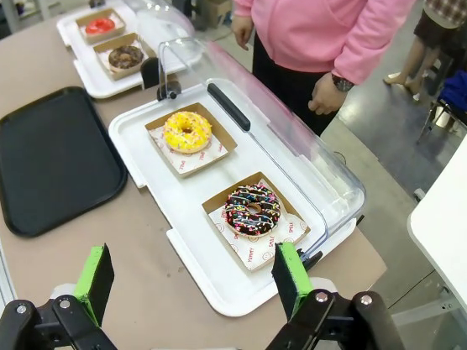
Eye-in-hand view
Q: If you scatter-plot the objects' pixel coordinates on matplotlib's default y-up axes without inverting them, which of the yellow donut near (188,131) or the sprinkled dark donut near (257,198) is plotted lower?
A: the yellow donut
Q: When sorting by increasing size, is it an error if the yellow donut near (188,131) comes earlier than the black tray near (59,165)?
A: no
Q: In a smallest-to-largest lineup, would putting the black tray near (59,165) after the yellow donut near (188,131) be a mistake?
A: no
